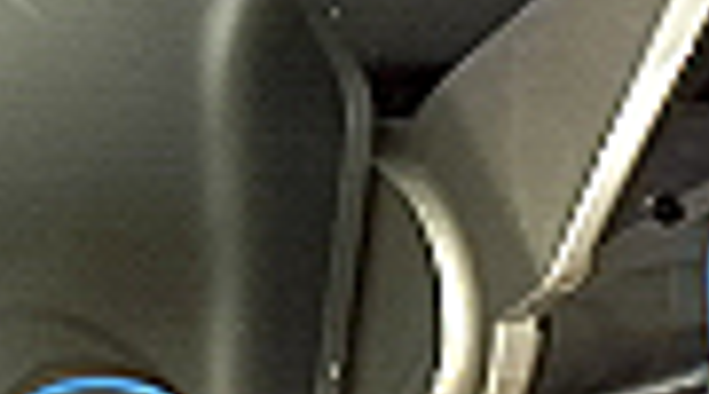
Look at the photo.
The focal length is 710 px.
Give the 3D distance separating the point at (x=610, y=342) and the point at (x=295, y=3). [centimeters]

15.6 cm

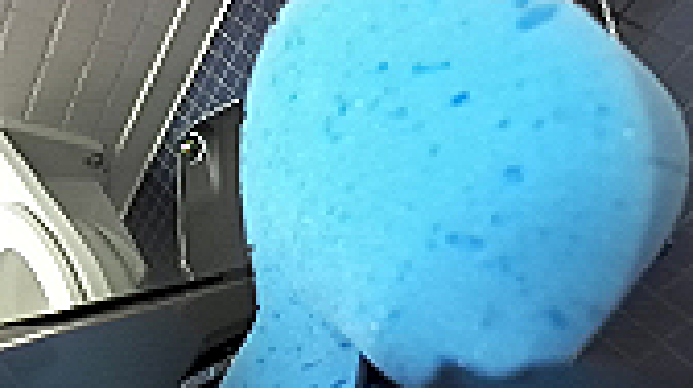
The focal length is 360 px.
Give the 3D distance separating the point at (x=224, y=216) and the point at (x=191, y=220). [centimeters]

8.0 cm

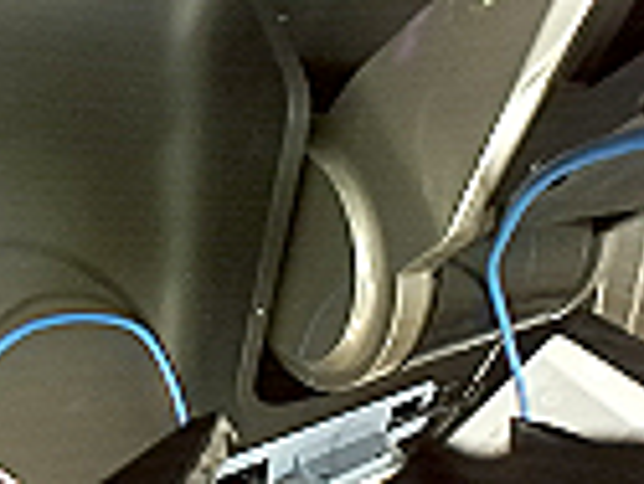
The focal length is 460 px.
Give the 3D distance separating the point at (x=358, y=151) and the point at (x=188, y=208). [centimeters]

7.9 cm

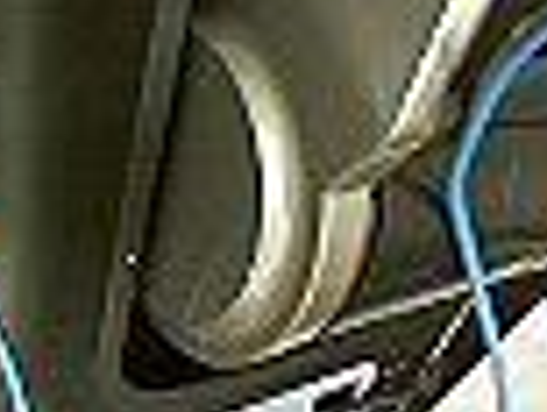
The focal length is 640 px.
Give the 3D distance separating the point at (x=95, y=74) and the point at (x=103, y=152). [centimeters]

2.4 cm

